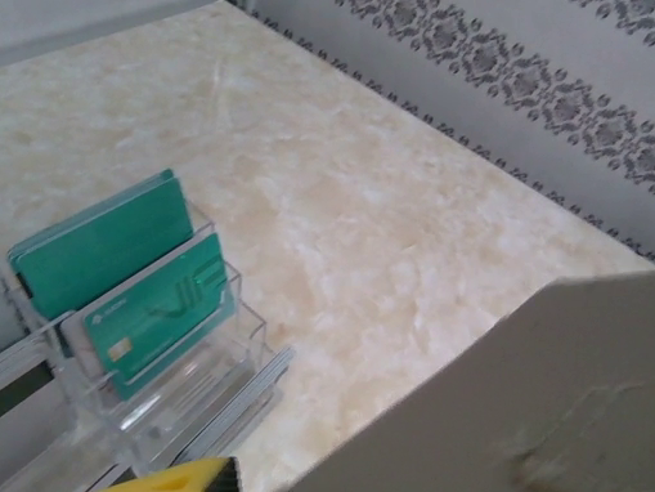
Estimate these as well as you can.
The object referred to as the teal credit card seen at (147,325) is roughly 8.3 centimetres long.
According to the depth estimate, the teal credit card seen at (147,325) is 24.9 centimetres from the camera.
